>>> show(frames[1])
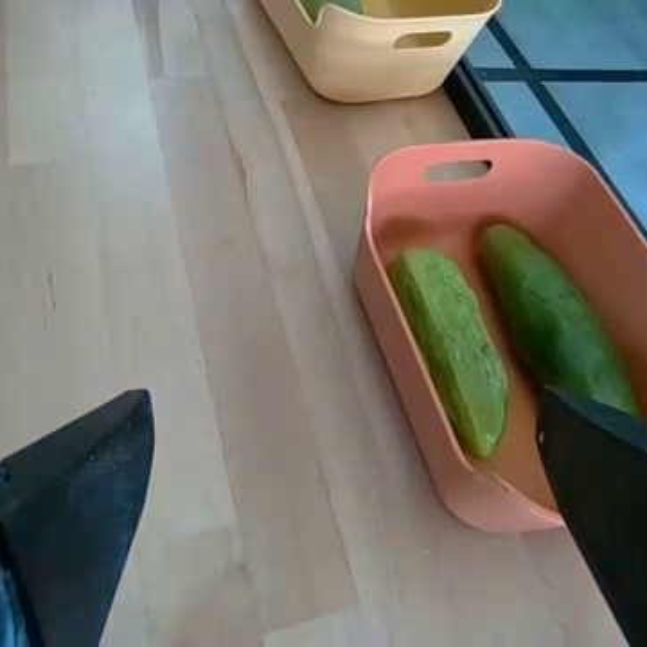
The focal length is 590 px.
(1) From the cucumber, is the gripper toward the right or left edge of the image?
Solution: left
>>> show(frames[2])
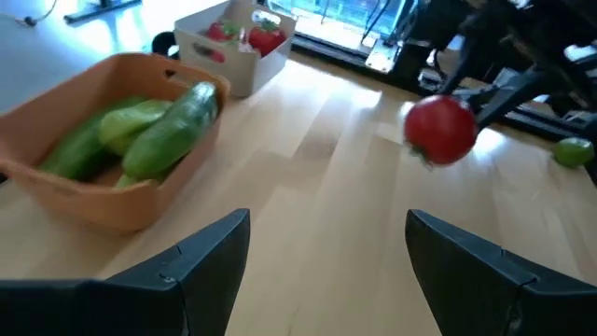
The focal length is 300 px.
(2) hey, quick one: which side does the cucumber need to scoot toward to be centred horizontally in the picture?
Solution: right
